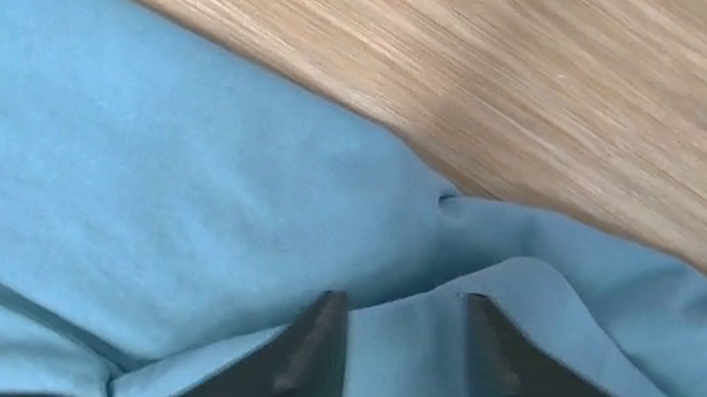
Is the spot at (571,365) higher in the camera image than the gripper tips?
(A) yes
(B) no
B
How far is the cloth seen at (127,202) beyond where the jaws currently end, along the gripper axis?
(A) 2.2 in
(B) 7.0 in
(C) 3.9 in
A
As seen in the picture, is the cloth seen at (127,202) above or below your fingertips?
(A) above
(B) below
A
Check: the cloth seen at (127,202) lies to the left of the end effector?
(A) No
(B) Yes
B
